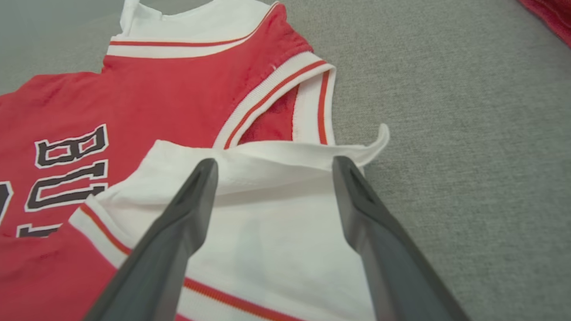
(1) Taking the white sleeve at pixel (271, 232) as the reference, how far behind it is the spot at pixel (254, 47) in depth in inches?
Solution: 2.3
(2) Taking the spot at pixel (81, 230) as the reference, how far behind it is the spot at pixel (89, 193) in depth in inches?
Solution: 0.9
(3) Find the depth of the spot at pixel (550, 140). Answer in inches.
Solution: 5.4
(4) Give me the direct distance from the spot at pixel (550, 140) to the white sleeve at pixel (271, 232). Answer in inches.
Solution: 5.3
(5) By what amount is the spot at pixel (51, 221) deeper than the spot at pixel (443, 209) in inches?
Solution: 1.1
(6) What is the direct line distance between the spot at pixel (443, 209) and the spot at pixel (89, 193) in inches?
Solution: 7.3
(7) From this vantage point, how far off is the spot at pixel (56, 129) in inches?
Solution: 8.1
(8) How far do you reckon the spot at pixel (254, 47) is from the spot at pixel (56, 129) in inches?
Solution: 6.4
